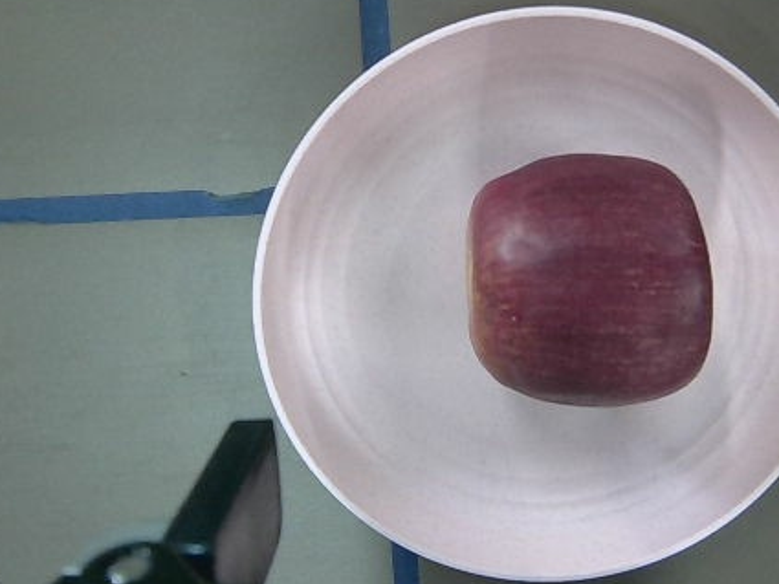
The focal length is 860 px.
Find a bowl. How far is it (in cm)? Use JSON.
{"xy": [495, 482], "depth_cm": 31.8}
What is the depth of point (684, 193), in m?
0.25
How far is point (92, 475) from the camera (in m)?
0.33
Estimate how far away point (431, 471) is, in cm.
31.6
